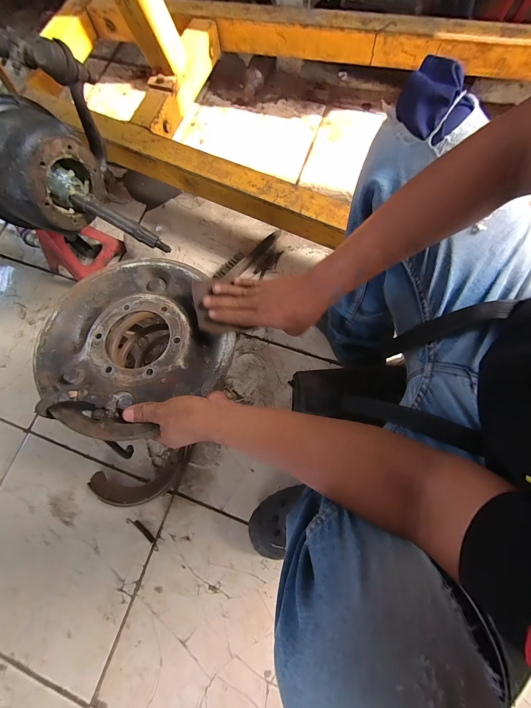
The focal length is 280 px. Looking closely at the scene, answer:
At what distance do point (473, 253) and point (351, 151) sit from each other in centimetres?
71.6

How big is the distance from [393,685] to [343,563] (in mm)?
65

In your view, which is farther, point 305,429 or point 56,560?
point 56,560

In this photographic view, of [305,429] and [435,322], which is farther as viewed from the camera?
[435,322]

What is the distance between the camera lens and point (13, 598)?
58.4 centimetres

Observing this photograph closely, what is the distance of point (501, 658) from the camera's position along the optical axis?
18.1 centimetres

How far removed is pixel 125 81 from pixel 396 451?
138.8 cm

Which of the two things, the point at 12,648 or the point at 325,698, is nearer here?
the point at 325,698

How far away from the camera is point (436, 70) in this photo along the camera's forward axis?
31.3cm

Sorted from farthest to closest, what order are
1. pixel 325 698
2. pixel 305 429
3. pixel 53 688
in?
pixel 53 688 > pixel 305 429 > pixel 325 698

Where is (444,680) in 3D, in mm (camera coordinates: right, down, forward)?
(106, 194, 164)

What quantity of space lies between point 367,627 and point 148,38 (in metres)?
1.078

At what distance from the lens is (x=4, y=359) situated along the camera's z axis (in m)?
0.723

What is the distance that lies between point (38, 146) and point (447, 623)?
2.300 ft

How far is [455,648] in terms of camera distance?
0.176 metres

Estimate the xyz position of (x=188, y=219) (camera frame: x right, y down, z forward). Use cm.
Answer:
(-22.7, -39.8, 81.4)

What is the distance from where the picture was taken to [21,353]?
2.394 feet

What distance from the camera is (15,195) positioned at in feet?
1.376

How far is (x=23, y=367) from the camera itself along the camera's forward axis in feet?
2.367

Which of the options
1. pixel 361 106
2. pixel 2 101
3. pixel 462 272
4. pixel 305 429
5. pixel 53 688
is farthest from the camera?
pixel 361 106

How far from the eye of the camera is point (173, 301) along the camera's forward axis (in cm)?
42.2

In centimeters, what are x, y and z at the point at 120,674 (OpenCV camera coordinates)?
(-28.5, 62.9, 54.1)

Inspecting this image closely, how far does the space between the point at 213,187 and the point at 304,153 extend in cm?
39.4
